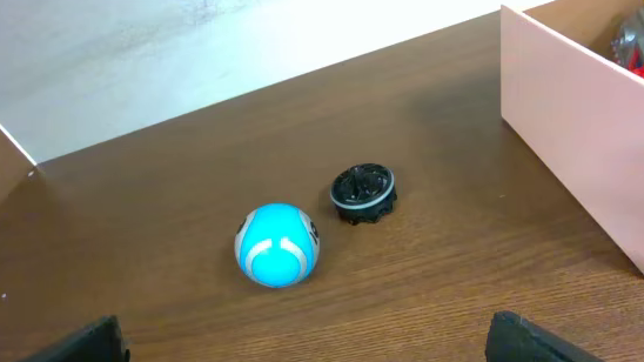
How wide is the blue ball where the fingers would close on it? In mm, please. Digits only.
57
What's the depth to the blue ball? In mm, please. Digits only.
250
